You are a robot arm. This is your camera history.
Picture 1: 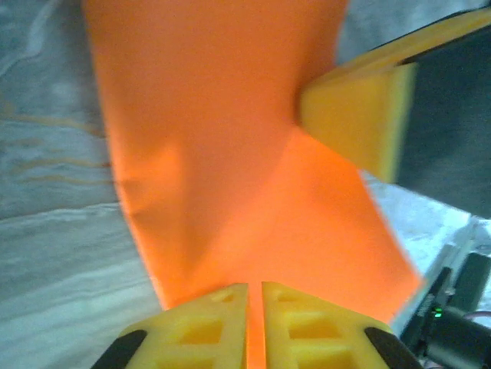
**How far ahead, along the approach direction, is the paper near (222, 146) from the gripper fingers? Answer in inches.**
0.7 inches

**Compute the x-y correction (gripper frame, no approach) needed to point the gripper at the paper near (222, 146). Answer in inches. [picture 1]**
0.4 inches to the left, 1.7 inches up

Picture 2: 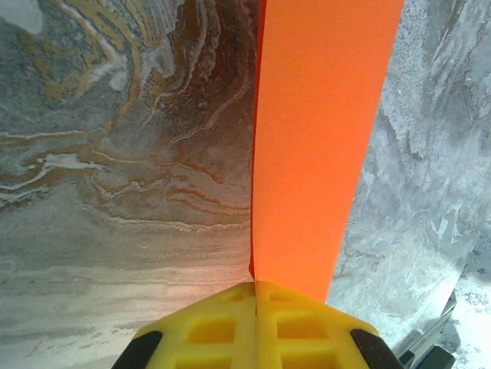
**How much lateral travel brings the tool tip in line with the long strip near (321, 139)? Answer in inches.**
1.0 inches to the right

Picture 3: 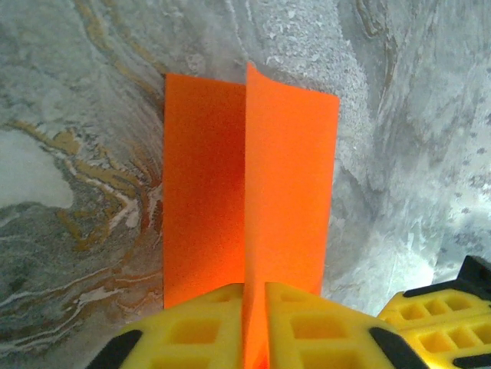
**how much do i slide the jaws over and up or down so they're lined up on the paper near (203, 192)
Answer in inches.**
0.6 inches to the left, 1.1 inches up

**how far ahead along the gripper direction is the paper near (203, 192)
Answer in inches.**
0.7 inches

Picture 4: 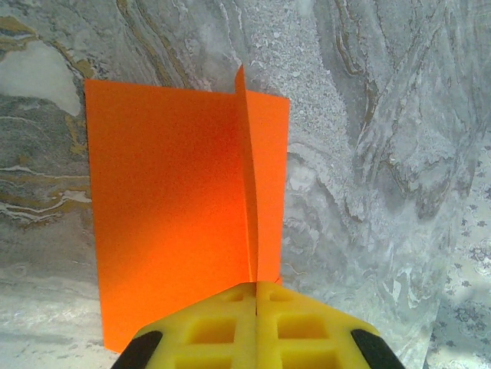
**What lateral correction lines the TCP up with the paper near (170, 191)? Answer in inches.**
1.3 inches to the left

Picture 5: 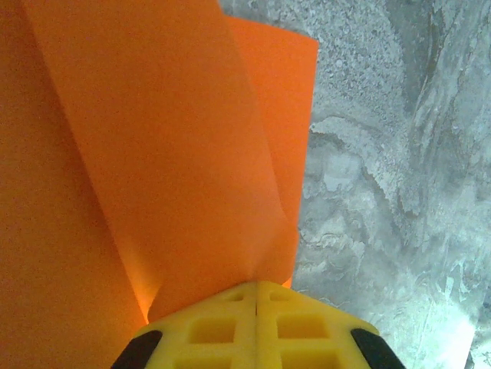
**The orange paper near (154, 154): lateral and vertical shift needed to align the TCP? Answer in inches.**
0.8 inches to the left, 2.0 inches up

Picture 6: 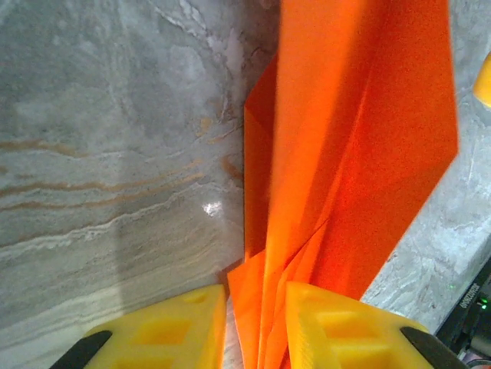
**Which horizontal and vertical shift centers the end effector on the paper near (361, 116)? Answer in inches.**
1.5 inches to the right, 1.9 inches up

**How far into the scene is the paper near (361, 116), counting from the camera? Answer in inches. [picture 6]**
4.2 inches

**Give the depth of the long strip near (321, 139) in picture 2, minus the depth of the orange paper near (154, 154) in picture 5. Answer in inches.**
1.9 inches

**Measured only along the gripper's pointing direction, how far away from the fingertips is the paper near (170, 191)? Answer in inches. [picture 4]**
1.4 inches

